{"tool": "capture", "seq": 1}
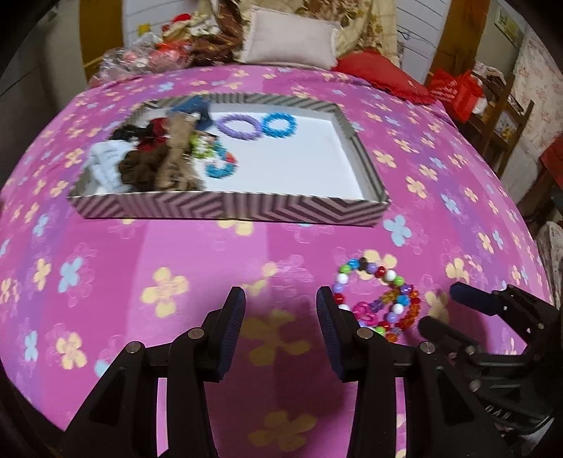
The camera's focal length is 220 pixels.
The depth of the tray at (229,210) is 17.8 centimetres.
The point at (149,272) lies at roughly 15.6 centimetres from the camera.
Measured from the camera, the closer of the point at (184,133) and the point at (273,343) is the point at (273,343).
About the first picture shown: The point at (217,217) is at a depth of 18.7 centimetres.
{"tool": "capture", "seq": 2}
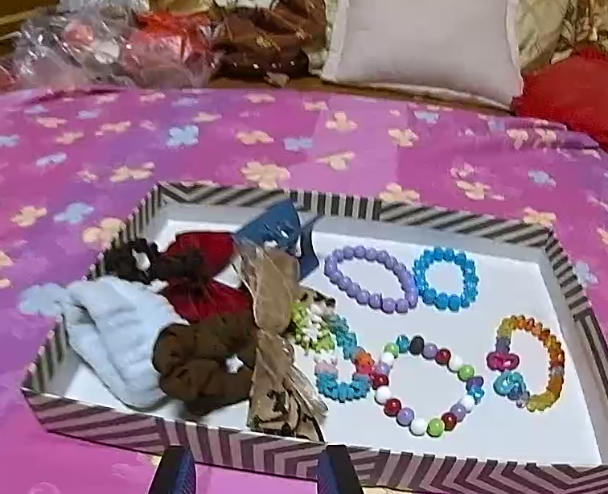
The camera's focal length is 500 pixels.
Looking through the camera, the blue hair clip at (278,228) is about 33.3 centimetres away.
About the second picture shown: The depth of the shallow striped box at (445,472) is 20.4 centimetres.
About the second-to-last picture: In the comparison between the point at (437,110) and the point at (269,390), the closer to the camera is the point at (269,390).
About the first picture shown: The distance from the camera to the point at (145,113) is 27.0 centimetres.
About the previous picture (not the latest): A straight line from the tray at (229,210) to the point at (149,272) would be 8.8 centimetres long.
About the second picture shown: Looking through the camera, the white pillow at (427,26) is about 91.8 centimetres away.
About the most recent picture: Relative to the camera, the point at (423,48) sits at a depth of 90.7 centimetres.
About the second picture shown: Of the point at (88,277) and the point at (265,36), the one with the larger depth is the point at (265,36).
